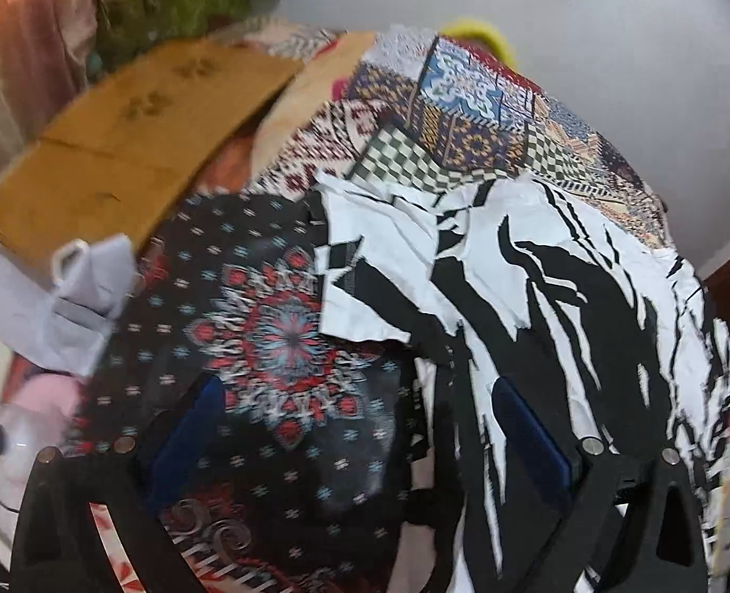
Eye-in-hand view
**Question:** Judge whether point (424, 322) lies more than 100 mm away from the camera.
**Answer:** yes

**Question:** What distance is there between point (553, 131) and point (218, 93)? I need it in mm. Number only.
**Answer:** 578

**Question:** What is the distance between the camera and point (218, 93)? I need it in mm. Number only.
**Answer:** 364

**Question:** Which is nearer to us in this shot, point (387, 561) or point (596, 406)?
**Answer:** point (387, 561)

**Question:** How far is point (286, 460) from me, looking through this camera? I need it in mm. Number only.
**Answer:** 145

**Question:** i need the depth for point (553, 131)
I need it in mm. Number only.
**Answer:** 472

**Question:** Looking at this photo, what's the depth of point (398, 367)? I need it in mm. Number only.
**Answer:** 187

